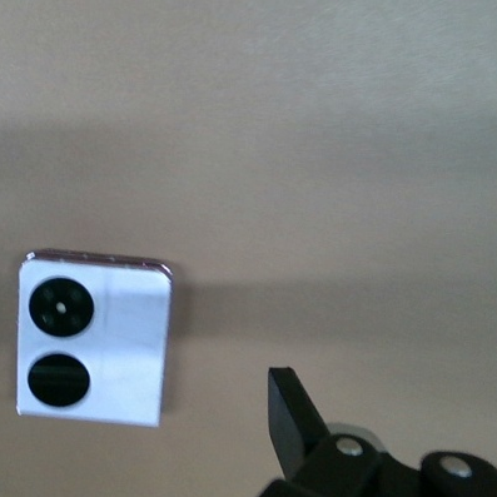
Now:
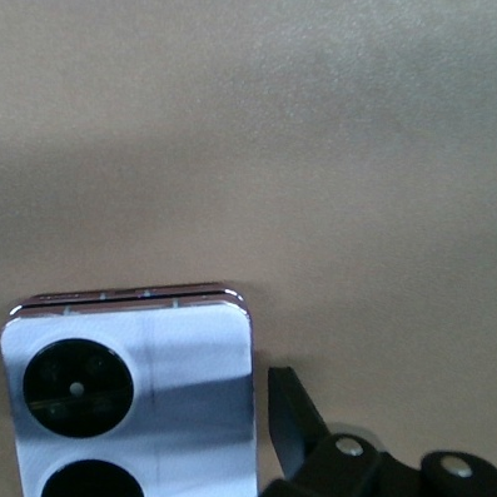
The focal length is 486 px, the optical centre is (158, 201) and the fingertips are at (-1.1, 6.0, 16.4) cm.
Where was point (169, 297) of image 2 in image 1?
[124, 263]
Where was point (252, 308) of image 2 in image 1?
[175, 278]
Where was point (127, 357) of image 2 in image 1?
[93, 294]
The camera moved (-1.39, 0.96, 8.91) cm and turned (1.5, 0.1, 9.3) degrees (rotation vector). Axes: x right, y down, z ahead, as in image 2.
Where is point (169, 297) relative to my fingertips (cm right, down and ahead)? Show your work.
In image 1: (124, 263)
Lens distortion: small
Corrected for the turn = (124, 263) rotated by (-1.5, -0.1, -9.3) degrees = (135, 281)
Disparity in x = 135 − 169 = -34 px
Pixels from centre = 135 − 158 = -23 px
Depth = (focal length × move right − pixels from centre × move ahead) / disparity = (486 × (-1.39) − (-23) × 8.91) / (-34) = (-675.54 − (-204.93)) / (-34) = -470.61 / (-34) = 13.8 cm
Right of the camera = (x − centre x) × depth / focal length = (169 − 158) × 13.8 / 486 = 0.3 cm
Down from the camera = (y − centre y) × depth / focal length = (297 − 201) × 13.8 / 486 = 2.7 cm
From the fingertips = (right, down, depth) − fingertips = (0.3, 2.7, 13.8) − (-1.1, 6.0, 16.4) = (1.4, -3.3, -2.6) cm
Between the fingers? no
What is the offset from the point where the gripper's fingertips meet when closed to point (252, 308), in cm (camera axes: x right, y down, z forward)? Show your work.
In image 1: (175, 278)
Lens distortion: small
Corrected for the turn = (175, 278) rotated by (-1.5, -0.1, -9.3) degrees = (188, 287)
Disparity in x = 188 − 252 = -64 px
Pixels from centre = 188 − 158 = 30 px
Depth = (focal length × move right − pixels from centre × move ahead) / disparity = (486 × (-1.39) − 30 × 8.91) / (-64) = (-675.54 − 267.3) / (-64) = -942.84 / (-64) = 14.7 cm
Right of the camera = (x − centre x) × depth / focal length = (252 − 158) × 14.7 / 486 = 2.8 cm
Down from the camera = (y − centre y) × depth / focal length = (308 − 201) × 14.7 / 486 = 3.2 cm
From the fingertips = (right, down, depth) − fingertips = (2.8, 3.2, 14.7) − (-1.1, 6.0, 16.4) = (3.9, -2.8, -1.7) cm
Between the fingers? no
